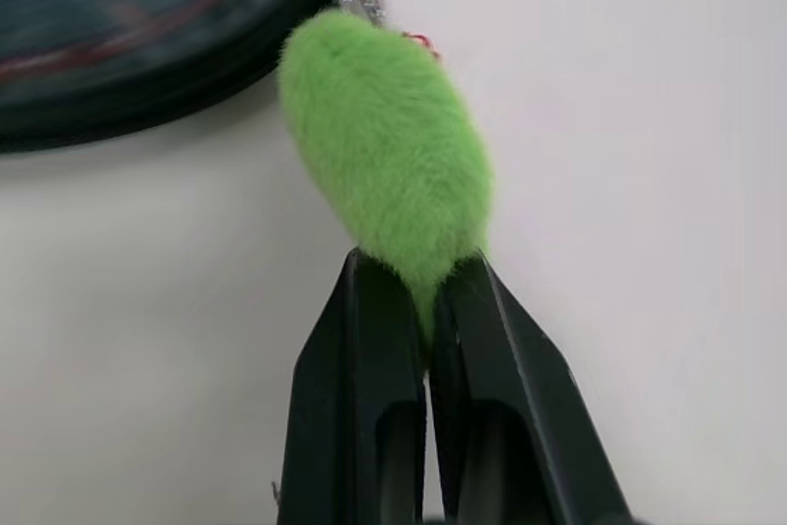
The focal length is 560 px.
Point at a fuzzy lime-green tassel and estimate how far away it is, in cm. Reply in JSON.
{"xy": [386, 151], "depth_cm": 8.0}
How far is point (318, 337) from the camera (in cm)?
7.1
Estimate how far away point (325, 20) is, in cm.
9.5
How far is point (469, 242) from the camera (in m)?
0.078
